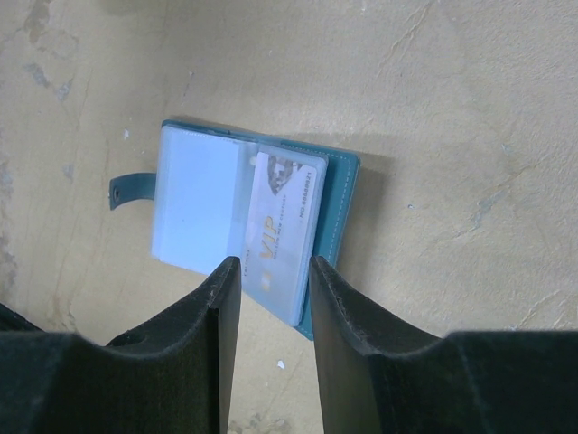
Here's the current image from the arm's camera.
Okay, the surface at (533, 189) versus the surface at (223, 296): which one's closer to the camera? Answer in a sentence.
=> Out of the surface at (533, 189) and the surface at (223, 296), closest to the camera is the surface at (223, 296).
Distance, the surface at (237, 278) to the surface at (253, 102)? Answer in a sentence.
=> A string stretched from the surface at (237, 278) to the surface at (253, 102) would measure 15.5 centimeters.
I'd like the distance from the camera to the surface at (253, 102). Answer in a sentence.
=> The distance from the camera to the surface at (253, 102) is 25.0 centimeters.
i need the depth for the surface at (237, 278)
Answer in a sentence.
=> The surface at (237, 278) sits 12.6 centimeters from the camera.
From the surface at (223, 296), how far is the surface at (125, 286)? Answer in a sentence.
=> Between the surface at (223, 296) and the surface at (125, 286), the distance is 26.7 centimeters.
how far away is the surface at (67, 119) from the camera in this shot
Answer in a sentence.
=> The camera's distance to the surface at (67, 119) comes out to 33.9 centimeters.
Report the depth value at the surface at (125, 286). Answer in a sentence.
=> Relative to the camera, the surface at (125, 286) sits at a depth of 33.3 centimeters.
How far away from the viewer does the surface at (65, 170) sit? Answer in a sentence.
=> The surface at (65, 170) appears at a camera distance of 35.0 centimeters.
